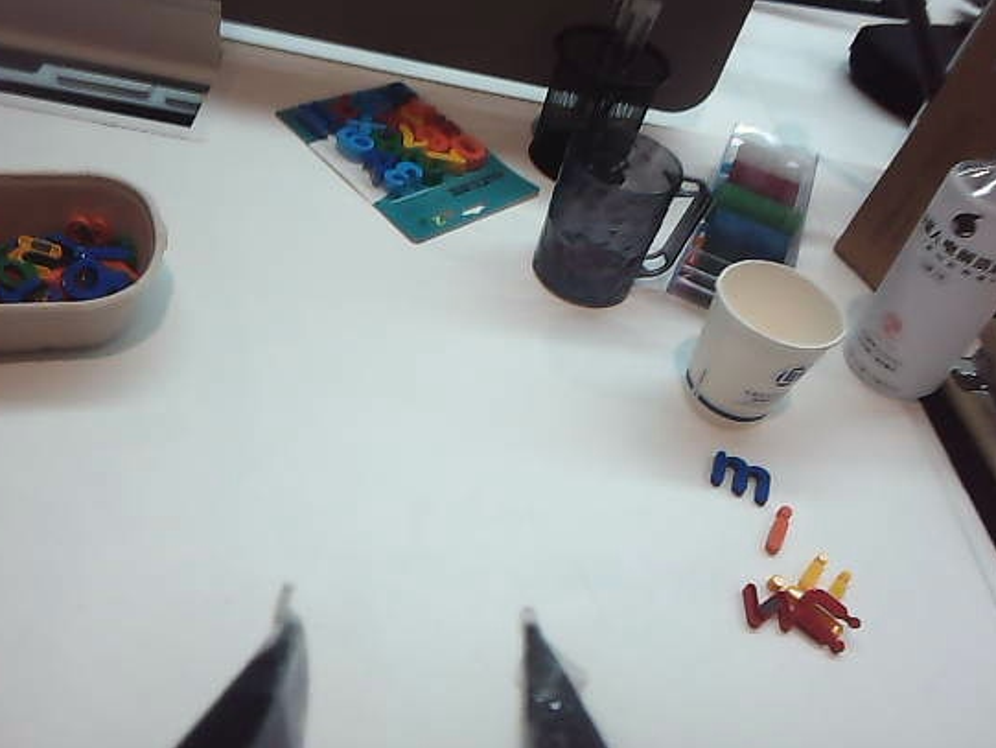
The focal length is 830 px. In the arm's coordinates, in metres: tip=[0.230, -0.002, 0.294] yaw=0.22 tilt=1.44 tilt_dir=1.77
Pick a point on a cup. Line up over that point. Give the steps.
Cup: at (752, 308)
Where the gripper would land: below the image
Offset right in the image ≈ 0.203 m
Offset up in the image ≈ 0.346 m
Image right, in the arm's axes = (cos(yaw), sin(yaw)) = (cos(0.22), sin(0.22)) = (0.976, 0.218)
Image up, in the arm's axes = (-sin(yaw), cos(yaw)) = (-0.218, 0.976)
Move = offset right * image right + offset up * image up = 0.203 * (0.976, 0.218) + 0.346 * (-0.218, 0.976) = (0.123, 0.382) m
Goal = tip + move = (0.230, -0.002) + (0.123, 0.382) = (0.353, 0.380) m
Distance to move = sqrt(0.123^2 + 0.382^2) = 0.401 m
Lined up before the move (within 0.02 m)? 0.401 >= 0.02, so no
